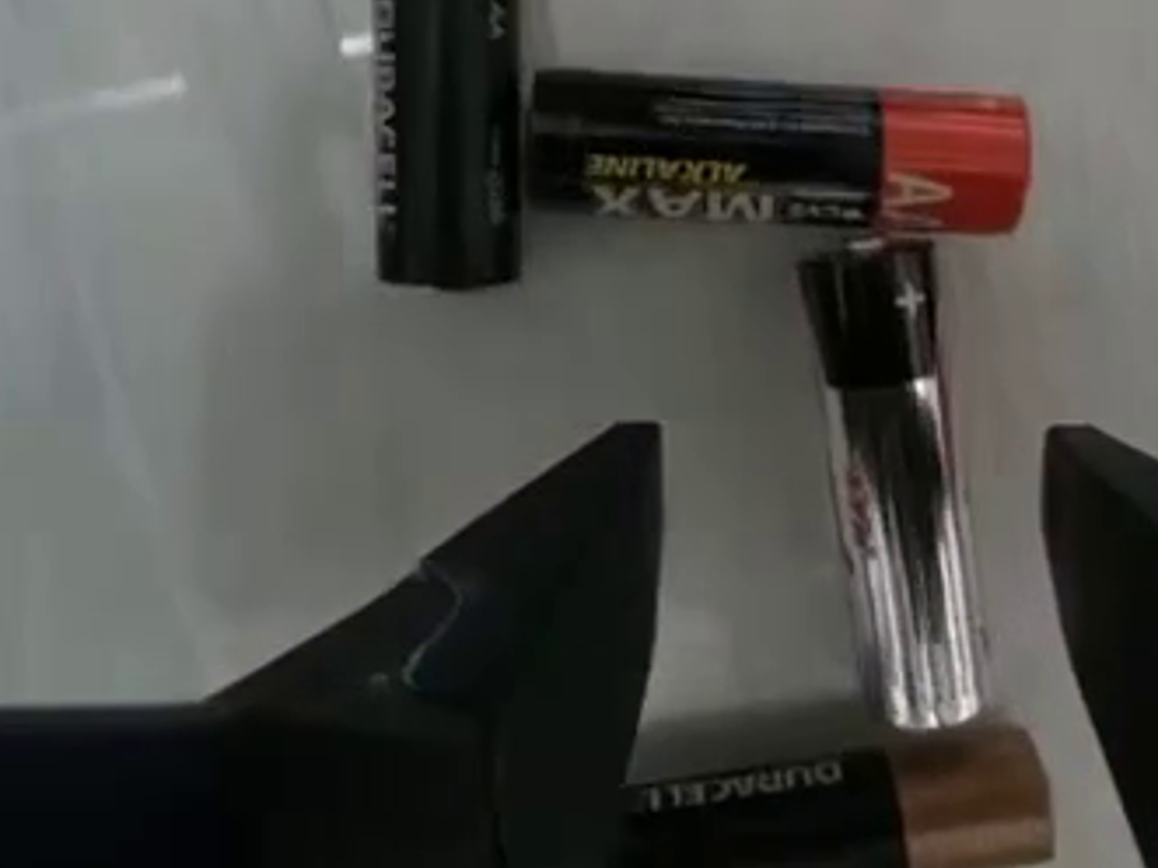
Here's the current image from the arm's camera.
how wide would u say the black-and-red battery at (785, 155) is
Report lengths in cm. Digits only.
1.3
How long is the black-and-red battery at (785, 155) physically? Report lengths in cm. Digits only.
4.6
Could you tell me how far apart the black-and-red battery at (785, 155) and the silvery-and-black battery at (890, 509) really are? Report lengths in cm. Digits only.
3.8
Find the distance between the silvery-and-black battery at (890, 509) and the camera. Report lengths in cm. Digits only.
11.4
